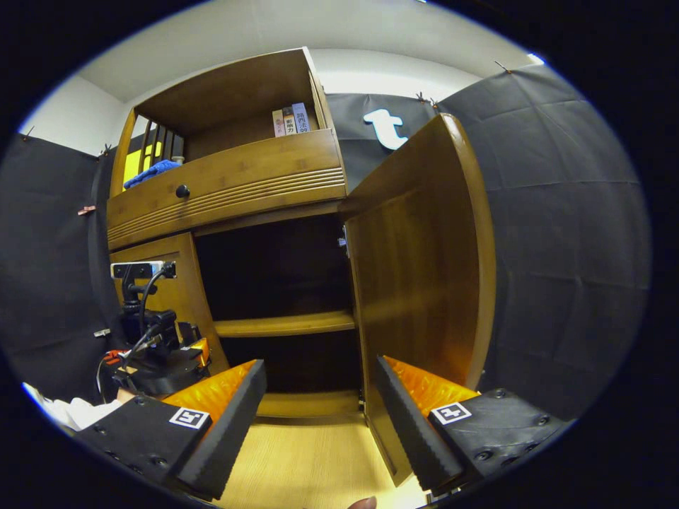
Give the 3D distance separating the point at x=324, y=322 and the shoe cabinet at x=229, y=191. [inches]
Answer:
My estimate is 12.6 inches.
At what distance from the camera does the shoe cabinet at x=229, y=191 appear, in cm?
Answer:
The shoe cabinet at x=229, y=191 sits about 33.9 centimeters away.
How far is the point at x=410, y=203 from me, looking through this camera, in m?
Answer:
0.133 meters.
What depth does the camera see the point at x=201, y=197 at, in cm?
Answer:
It's roughly 33.6 centimeters from the lens.
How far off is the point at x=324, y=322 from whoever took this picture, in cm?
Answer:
It's 40.7 centimeters away.
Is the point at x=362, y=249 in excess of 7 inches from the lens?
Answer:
yes
